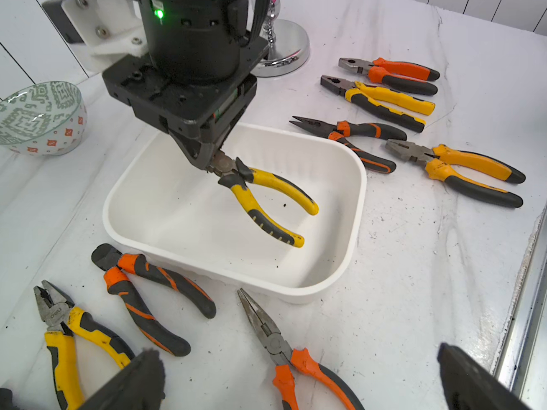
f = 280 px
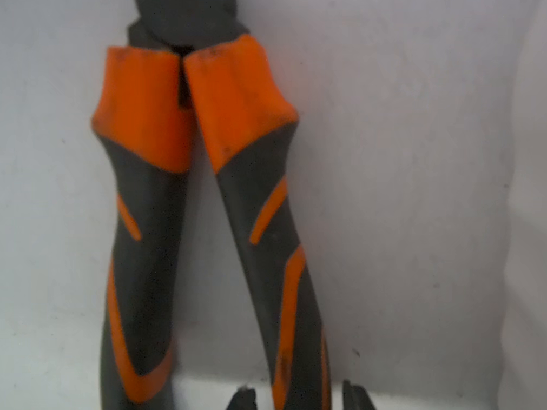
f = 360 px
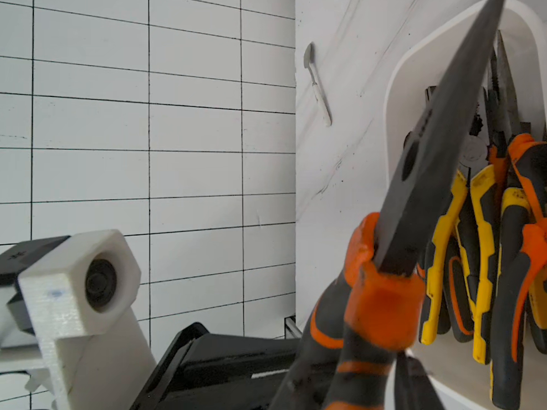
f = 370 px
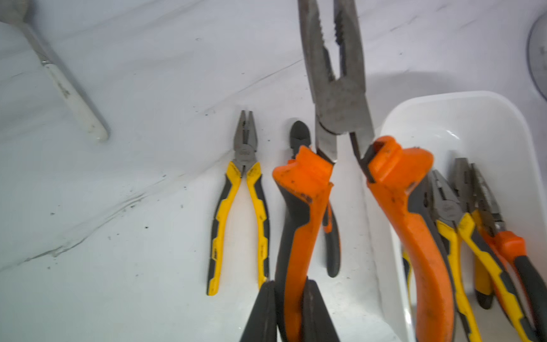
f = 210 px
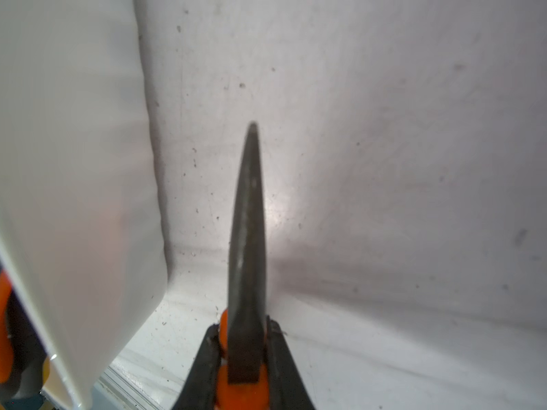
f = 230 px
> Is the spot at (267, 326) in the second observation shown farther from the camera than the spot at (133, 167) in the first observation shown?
No
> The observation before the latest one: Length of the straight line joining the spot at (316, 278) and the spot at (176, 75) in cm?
25.6 cm
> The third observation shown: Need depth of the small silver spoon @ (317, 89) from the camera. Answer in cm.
62.0 cm
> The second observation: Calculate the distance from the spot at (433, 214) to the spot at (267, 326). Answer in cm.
4.5 cm
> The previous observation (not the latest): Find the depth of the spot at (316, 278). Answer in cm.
23.1 cm
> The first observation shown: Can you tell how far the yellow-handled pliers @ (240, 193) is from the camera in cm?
23.5 cm
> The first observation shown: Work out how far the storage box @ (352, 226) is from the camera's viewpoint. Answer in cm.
24.0 cm
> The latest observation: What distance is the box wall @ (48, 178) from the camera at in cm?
5.5 cm
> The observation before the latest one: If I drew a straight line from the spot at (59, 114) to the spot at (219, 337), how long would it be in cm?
26.2 cm
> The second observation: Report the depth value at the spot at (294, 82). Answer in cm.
8.1 cm
